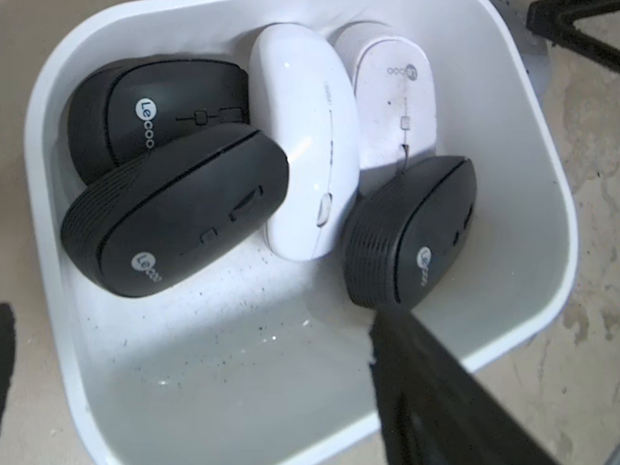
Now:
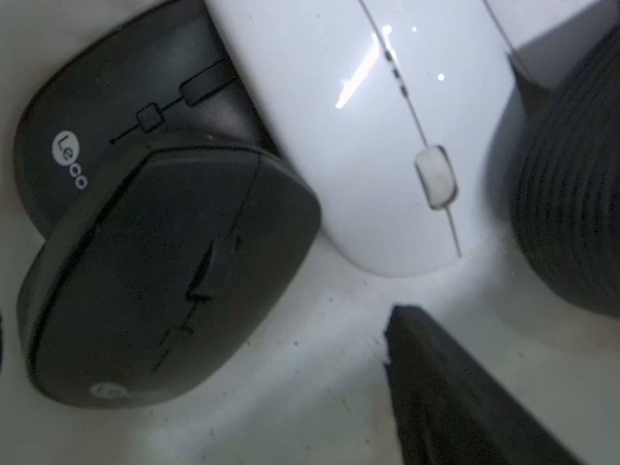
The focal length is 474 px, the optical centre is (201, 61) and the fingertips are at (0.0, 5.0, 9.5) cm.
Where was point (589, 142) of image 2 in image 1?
[383, 215]
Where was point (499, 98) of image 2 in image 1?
[353, 186]
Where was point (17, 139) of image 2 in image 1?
[109, 89]
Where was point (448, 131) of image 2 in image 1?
[336, 190]
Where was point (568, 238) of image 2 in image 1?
[367, 250]
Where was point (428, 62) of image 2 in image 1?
[340, 156]
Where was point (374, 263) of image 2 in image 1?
[282, 243]
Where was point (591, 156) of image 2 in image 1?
[383, 220]
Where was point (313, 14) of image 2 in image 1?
[312, 108]
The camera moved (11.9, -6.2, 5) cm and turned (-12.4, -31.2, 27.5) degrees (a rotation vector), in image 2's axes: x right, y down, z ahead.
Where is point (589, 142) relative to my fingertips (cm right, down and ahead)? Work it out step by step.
In image 1: (383, 215)
Lens distortion: small
Corrected for the turn = (383, 215) rotated by (12.4, 31.2, -27.5) degrees = (850, -73)
Disparity in x = 850 - 589 = 261 px
Pixels from centre = 850 - 201 = 649 px
Depth = (focal length * move right - pixels from centre * move ahead) / disparity = (474 * 11.9 - 649 * 5) / 261 = (5640.6 - 3245) / 261 = 2395.6 / 261 = 9.2 cm
Right of the camera = (x - centre x) * depth / focal length = (589 - 201) * 9.2 / 474 = 7.5 cm
Down from the camera = (y - centre y) * depth / focal length = (142 - 61) * 9.2 / 474 = 1.6 cm
Offset = (right, down, depth) - fingertips = (7.5, 1.6, 9.2) - (0.0, 5.0, 9.5) = (7.5, -3.4, -0.3) cm
Is that point where the fingertips would close? no
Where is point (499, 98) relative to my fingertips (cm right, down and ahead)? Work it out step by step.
In image 1: (353, 186)
Lens distortion: small
Corrected for the turn = (353, 186) rotated by (12.4, 31.2, -27.5) degrees = (768, -88)
Disparity in x = 768 - 499 = 269 px
Pixels from centre = 768 - 201 = 567 px
Depth = (focal length * move right - pixels from centre * move ahead) / disparity = (474 * 11.9 - 567 * 5) / 269 = (5640.6 - 2835) / 269 = 2805.6 / 269 = 10.4 cm
Right of the camera = (x - centre x) * depth / focal length = (499 - 201) * 10.4 / 474 = 6.5 cm
Down from the camera = (y - centre y) * depth / focal length = (98 - 61) * 10.4 / 474 = 0.8 cm
Offset = (right, down, depth) - fingertips = (6.5, 0.8, 10.4) - (0.0, 5.0, 9.5) = (6.5, -4.2, 0.9) cm
Is that point where the fingertips would close? no
